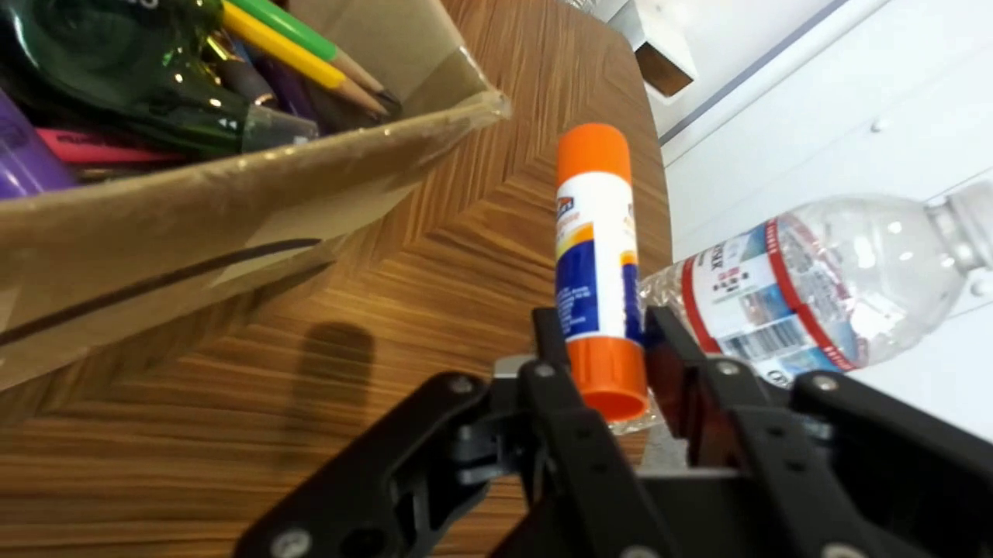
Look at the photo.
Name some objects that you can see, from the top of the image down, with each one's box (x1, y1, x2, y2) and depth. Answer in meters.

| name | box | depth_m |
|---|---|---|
| cardboard box | [0, 0, 510, 390] | 0.103 |
| yellow pencil | [223, 0, 388, 115] | 0.158 |
| green glass bottle | [0, 0, 317, 158] | 0.138 |
| green pencil | [229, 0, 399, 105] | 0.174 |
| purple marker | [253, 55, 319, 122] | 0.170 |
| purple marker | [0, 91, 78, 198] | 0.108 |
| pink pen | [36, 128, 183, 164] | 0.138 |
| clear plastic bottle | [639, 183, 993, 388] | 0.188 |

